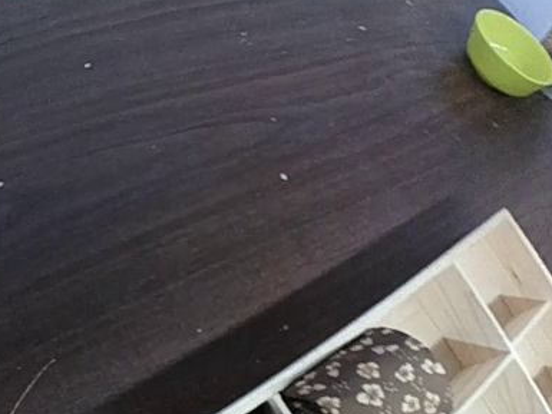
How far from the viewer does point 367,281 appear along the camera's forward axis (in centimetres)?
33.4

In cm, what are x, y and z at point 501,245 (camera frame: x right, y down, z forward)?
(17.3, 2.7, 34.3)

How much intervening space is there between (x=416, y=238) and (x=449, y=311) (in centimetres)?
7.0

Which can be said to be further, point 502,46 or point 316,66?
point 502,46

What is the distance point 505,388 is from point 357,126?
0.239 m

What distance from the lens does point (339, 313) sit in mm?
315

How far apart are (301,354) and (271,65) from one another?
247 millimetres

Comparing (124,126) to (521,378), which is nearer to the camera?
(521,378)

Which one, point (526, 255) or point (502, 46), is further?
point (502, 46)

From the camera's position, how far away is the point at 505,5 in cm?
71.5

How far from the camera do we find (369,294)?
1.080 feet

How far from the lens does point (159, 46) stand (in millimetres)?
384

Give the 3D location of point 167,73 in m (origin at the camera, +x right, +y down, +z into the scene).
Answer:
(-0.086, -0.108, 0.372)

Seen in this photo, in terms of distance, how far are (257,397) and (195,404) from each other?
5.8cm

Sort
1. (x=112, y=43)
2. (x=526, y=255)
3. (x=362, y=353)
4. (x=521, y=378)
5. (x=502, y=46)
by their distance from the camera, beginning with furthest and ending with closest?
1. (x=502, y=46)
2. (x=112, y=43)
3. (x=526, y=255)
4. (x=521, y=378)
5. (x=362, y=353)

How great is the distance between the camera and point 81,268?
0.277 meters

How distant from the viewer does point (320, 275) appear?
0.325m

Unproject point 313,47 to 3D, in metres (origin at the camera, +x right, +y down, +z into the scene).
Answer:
(0.036, -0.150, 0.439)

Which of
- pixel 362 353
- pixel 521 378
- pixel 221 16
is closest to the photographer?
pixel 362 353

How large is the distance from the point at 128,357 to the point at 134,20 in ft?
0.940

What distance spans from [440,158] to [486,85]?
0.160m

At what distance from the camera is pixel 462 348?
0.315 meters

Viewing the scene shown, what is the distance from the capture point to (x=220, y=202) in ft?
1.077
